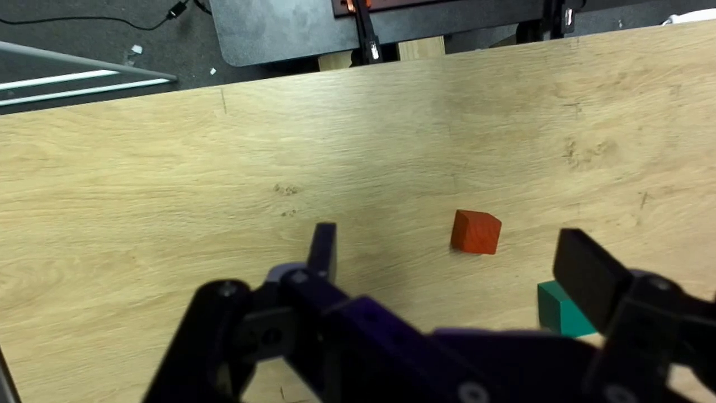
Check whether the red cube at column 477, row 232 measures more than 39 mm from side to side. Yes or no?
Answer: Yes.
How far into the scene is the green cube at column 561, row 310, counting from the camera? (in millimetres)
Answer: 478 mm from the camera.
